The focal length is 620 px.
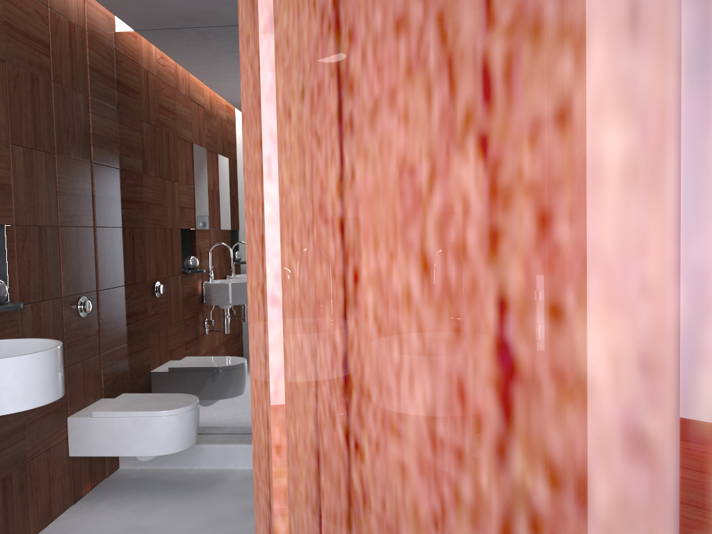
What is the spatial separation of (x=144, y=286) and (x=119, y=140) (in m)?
0.80

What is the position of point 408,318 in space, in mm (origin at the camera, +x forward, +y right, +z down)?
(271, 23, 23)

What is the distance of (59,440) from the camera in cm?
271

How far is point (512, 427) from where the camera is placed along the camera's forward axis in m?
0.20

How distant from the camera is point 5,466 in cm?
234

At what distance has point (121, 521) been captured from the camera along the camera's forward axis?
2639 mm

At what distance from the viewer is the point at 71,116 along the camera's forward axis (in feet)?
9.37

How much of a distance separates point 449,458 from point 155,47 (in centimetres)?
347

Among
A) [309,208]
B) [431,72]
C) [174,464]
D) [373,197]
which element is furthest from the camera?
[174,464]

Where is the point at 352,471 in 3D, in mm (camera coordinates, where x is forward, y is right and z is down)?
(346, -2, 115)

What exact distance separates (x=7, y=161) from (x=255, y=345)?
2.27 meters

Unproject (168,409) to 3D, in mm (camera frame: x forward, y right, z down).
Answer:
(2772, -842, 642)

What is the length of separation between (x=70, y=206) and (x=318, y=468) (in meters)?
2.78

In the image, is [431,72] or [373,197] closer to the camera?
[431,72]

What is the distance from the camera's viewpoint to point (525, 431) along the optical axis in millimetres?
194

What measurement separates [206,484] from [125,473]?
1.58 ft

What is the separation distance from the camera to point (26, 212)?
8.23 ft

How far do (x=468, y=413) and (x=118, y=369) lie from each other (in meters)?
3.35

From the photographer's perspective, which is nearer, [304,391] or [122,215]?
[304,391]

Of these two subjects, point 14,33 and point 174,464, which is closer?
point 14,33

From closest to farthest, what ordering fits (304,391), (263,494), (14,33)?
1. (304,391)
2. (263,494)
3. (14,33)

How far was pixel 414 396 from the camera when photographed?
27cm

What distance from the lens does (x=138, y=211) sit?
334 centimetres
